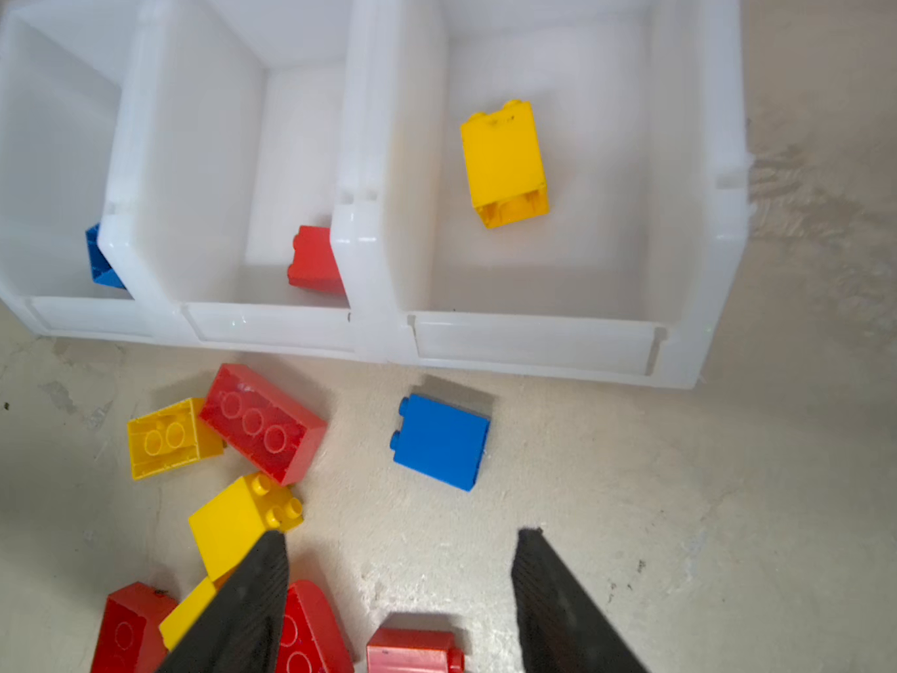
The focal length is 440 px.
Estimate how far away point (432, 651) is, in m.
0.195
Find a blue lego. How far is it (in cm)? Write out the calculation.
Pixel: (440, 439)
Edges: (401, 428), (482, 456)
Size in the image = √((482 − 401)² + (456 − 428)²) = 86 px
Real size ≈ 4.0 cm
Depth = focal length × real size / size in the image = 440 × 4.0 / 86 = 20.5 cm
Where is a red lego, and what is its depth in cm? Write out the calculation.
Pixel: (270, 428)
Edges: (211, 388), (311, 459)
Size in the image = √((311 − 211)² + (459 − 388)²) = 123 px
Real size ≈ 6.8 cm
Depth = focal length × real size / size in the image = 440 × 6.8 / 123 = 24.3 cm
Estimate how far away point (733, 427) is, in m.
0.184
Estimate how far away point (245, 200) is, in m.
0.271
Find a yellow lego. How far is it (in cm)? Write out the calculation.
Pixel: (497, 138)
Edges: (466, 171), (540, 157)
Size in the image = √((540 − 466)² + (171 − 157)²) = 75 px
Real size ≈ 3.2 cm
Depth = focal length × real size / size in the image = 440 × 3.2 / 75 = 18.8 cm
